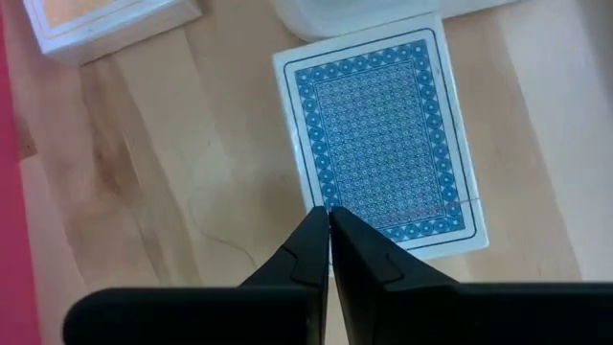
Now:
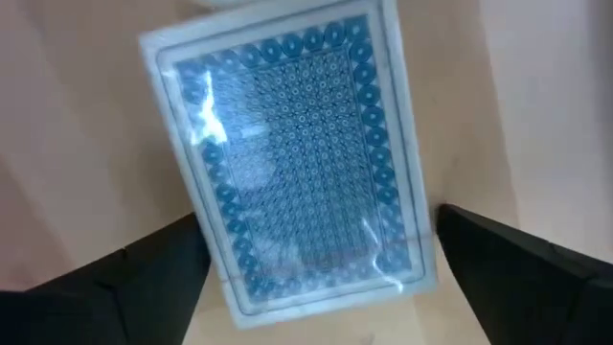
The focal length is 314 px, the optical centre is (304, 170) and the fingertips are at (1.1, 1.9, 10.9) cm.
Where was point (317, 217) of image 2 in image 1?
[390, 182]
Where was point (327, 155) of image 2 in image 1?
[397, 135]
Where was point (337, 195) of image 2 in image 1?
[405, 165]
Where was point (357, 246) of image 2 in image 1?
[421, 207]
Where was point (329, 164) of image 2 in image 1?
[399, 141]
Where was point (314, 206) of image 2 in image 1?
[387, 173]
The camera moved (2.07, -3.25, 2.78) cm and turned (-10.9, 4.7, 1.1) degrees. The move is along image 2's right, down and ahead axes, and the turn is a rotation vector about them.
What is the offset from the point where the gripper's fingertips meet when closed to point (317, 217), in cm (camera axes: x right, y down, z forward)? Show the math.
In image 1: (390, 182)
Lens distortion: small
With the camera's turn undone = (390, 182) rotated by (10.9, -4.7, -1.1) degrees = (363, 121)
Shift in y = 121 − 217 = -96 px
Pixels from centre = 121 − 170 = -49 px
Depth = (focal length × move down − pixels from centre × move ahead) ÷ shift = (314 × (-3.25) − (-49) × 2.78) ÷ (-96) = (-1020.5 − (-136.22)) ÷ (-96) = -884.28 ÷ (-96) = 9.2 cm
Right of the camera = (x − centre x) × depth ÷ focal length = (317 − 304) × 9.2 ÷ 314 = 0.4 cm
Down from the camera = (y − centre y) × depth ÷ focal length = (217 − 170) × 9.2 ÷ 314 = 1.4 cm
Offset = (right, down, depth) − fingertips = (0.4, 1.4, 9.2) − (1.1, 1.9, 10.9) = (-0.7, -0.5, -1.7) cm
If I closed now, would that point be between the fingertips? maybe
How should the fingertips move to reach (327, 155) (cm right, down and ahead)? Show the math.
In image 1: (397, 135)
Lens distortion: small
With the camera's turn undone = (397, 135) rotated by (10.9, -4.7, -1.1) degrees = (371, 72)
Shift in y = 72 − 155 = -83 px
Pixels from centre = 72 − 170 = -98 px
Depth = (focal length × move down − pixels from centre × move ahead) ÷ shift = (314 × (-3.25) − (-98) × 2.78) ÷ (-83) = (-1020.5 − (-272.44)) ÷ (-83) = -748.06 ÷ (-83) = 9.0 cm
Right of the camera = (x − centre x) × depth ÷ focal length = (327 − 304) × 9.0 ÷ 314 = 0.7 cm
Down from the camera = (y − centre y) × depth ÷ focal length = (155 − 170) × 9.0 ÷ 314 = -0.4 cm
Offset = (right, down, depth) − fingertips = (0.7, -0.4, 9.0) − (1.1, 1.9, 10.9) = (-0.4, -2.3, -1.9) cm
If I closed now, would that point be between the fingertips? no
